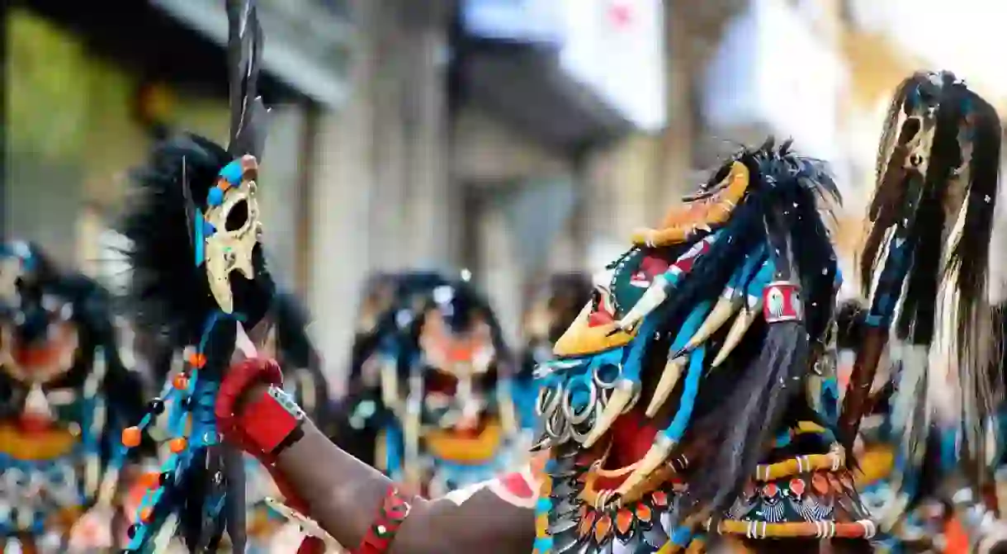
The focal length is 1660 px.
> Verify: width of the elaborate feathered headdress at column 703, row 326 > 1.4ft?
no
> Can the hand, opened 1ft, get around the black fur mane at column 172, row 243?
yes
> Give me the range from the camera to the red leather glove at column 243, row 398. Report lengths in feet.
6.0ft
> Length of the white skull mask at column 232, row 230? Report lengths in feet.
0.6ft
